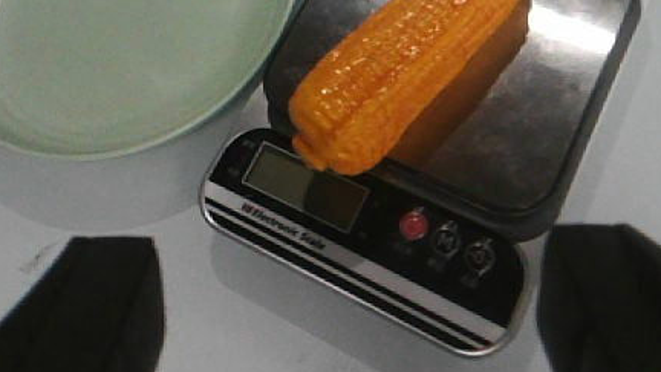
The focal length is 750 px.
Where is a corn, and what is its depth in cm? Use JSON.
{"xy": [357, 101], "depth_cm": 28.5}
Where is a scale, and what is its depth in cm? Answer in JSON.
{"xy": [421, 236], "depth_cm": 31.3}
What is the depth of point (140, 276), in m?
0.101
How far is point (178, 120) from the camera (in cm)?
36.6
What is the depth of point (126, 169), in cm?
37.5
